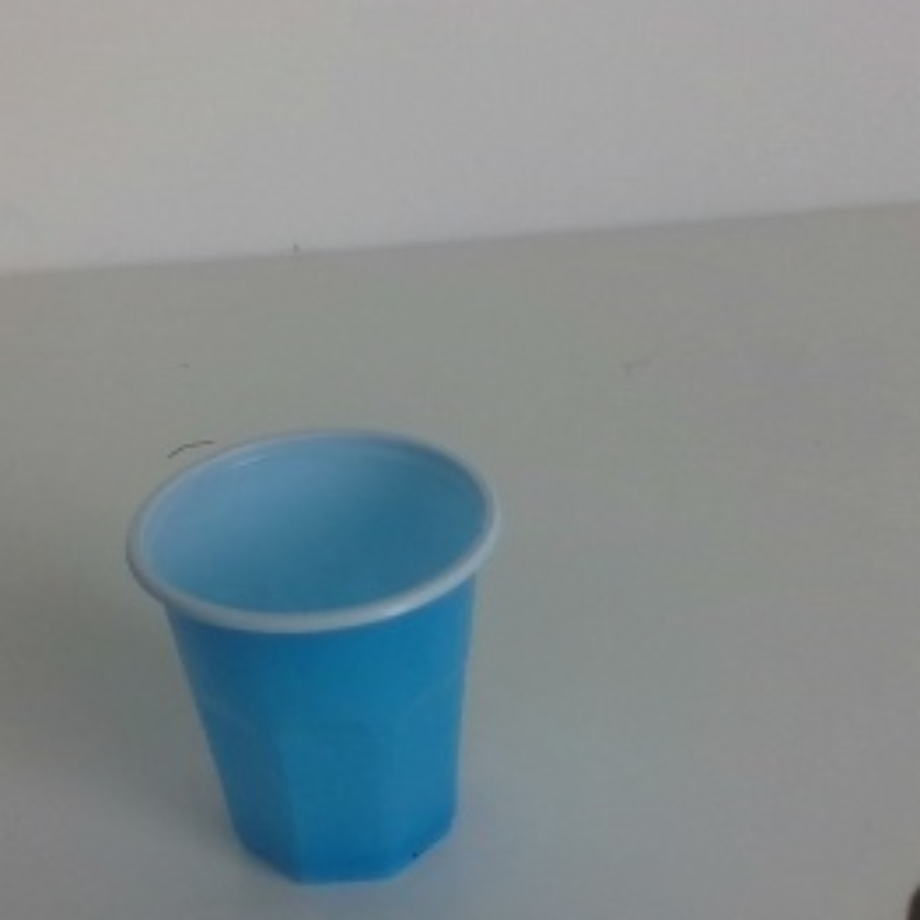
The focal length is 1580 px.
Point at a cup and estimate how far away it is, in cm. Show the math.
Pixel: (309, 543)
Opposite edges: (313, 432), (313, 879)
Size in pixels = 879 − 432 = 447 px
Real size ≈ 9.3 cm
Distance from the camera = focal length × real size / size in pixels = 1580 × 9.3 / 447 = 32.9 cm
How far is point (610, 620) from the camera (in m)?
0.40
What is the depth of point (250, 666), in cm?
28.8
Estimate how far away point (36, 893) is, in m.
0.33
